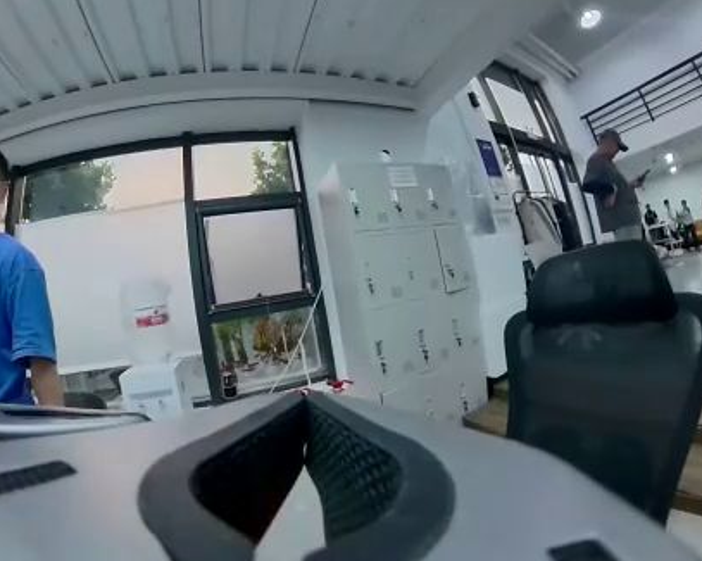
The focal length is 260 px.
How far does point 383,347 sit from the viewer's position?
1.457 m

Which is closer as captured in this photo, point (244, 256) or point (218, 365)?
point (218, 365)

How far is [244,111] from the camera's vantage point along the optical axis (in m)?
1.743

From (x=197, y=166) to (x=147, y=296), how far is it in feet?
4.125

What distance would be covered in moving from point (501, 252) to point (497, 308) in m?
0.409

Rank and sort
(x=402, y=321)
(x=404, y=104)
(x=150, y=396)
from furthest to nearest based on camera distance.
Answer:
(x=404, y=104)
(x=402, y=321)
(x=150, y=396)

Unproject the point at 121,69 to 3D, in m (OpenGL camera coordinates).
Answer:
(-1.586, 1.519, -1.087)

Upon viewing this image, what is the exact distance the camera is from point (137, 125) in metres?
1.411

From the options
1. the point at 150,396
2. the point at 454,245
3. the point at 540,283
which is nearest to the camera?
the point at 540,283

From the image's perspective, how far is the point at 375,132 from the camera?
83.44 inches

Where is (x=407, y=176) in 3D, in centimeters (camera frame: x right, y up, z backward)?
(38.3, 67.1, -163.4)

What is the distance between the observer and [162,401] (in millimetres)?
1051

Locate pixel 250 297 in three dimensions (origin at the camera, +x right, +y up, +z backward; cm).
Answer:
(-78.2, -14.1, -194.3)

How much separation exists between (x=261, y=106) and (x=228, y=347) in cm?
194.4

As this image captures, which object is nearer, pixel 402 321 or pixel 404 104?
pixel 402 321

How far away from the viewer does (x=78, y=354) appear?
4.281 feet

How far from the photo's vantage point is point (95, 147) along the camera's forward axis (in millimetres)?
1405

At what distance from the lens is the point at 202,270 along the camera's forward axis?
1.738 metres

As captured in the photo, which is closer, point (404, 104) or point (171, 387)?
point (171, 387)

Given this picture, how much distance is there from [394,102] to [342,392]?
8.106ft

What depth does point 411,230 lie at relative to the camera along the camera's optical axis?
62.89 inches

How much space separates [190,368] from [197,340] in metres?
0.219

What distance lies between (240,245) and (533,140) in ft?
15.377
